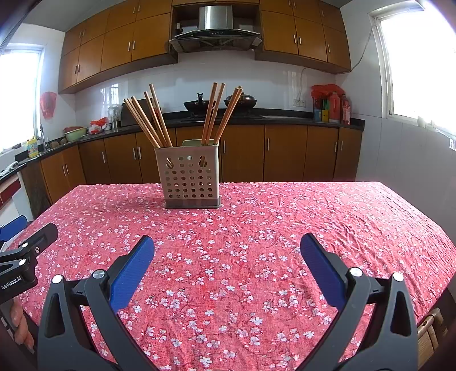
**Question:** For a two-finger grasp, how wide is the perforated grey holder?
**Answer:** 127 mm.

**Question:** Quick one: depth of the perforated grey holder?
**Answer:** 370 mm.

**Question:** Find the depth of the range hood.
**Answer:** 1164 mm.

